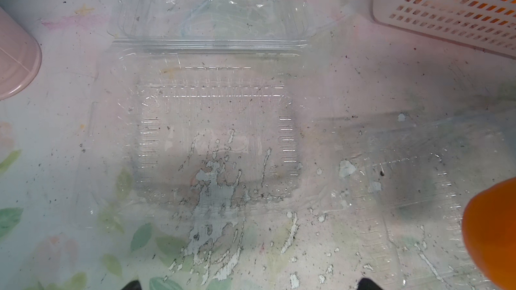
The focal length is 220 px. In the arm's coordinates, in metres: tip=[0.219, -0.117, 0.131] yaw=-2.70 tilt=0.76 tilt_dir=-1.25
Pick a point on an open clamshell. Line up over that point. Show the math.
Open clamshell: at (212, 86)
Where the gripper would land: (235, 251)
Offset right in the picture ≈ -0.031 m
Offset up in the picture ≈ 0.170 m
Picture right, in the arm's axes = (cos(yaw), sin(yaw)) = (cos(-2.70), sin(-2.70)) = (-0.904, -0.427)
Picture up, in the arm's axes = (-sin(yaw), cos(yaw)) = (0.427, -0.904)
Move = offset right * picture right + offset up * picture up = -0.031 * (-0.904, -0.427) + 0.170 * (0.427, -0.904) = (0.101, -0.140) m
Goal = tip + move = (0.219, -0.117) + (0.101, -0.140) = (0.320, -0.257) m
Length of the move = sqrt(0.101^2 + (-0.140)^2) = 0.173 m
Lined up before moving (within 0.02 m)? 0.173 >= 0.02, so no
